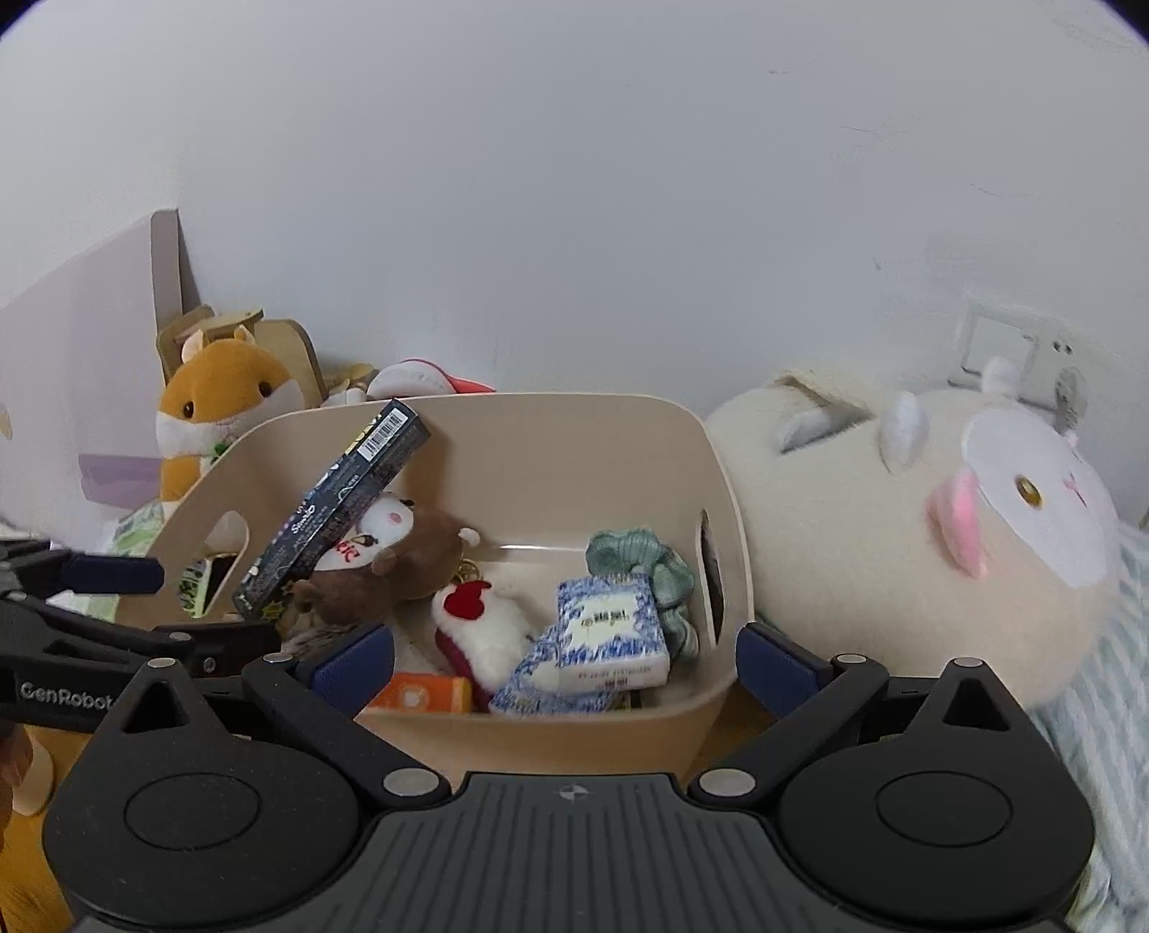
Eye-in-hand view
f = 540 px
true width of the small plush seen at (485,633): 47 millimetres.
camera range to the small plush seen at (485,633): 265 millimetres.
